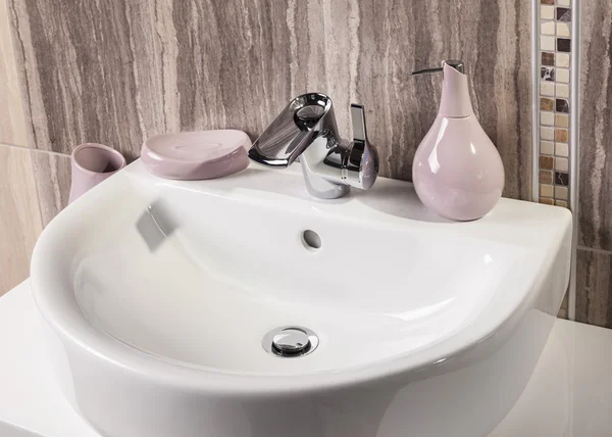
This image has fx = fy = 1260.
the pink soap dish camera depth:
1.58 m
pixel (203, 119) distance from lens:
1.64 m
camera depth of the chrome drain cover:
1.43 m
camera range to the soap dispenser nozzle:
1.39 m
